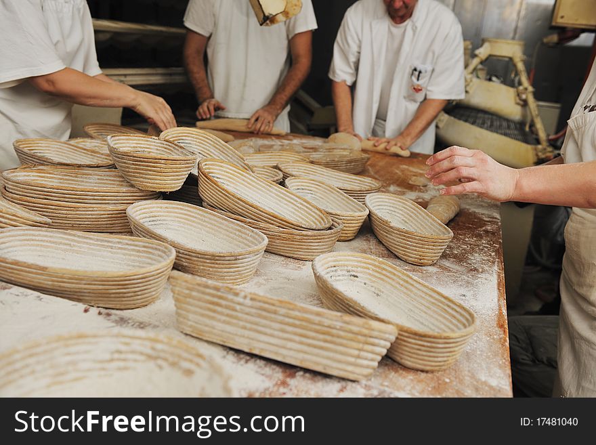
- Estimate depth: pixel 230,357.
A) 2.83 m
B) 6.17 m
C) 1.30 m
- C
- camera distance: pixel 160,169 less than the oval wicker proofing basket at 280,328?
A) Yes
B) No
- B
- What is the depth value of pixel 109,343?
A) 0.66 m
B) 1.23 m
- B
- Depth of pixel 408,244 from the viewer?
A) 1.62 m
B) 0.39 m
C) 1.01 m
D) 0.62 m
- A
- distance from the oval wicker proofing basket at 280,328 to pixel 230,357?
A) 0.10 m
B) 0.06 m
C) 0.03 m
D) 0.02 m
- A
